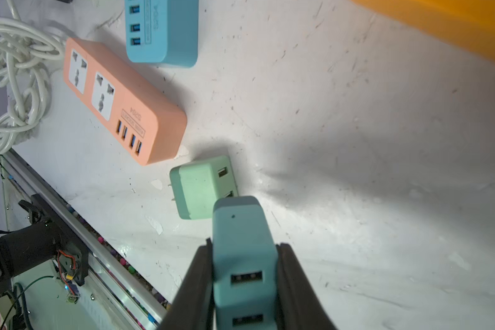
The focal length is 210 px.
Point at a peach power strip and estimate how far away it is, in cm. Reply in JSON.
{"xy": [144, 121], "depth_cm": 17.4}
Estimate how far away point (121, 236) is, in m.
0.277
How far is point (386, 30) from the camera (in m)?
0.111
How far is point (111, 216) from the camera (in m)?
0.284
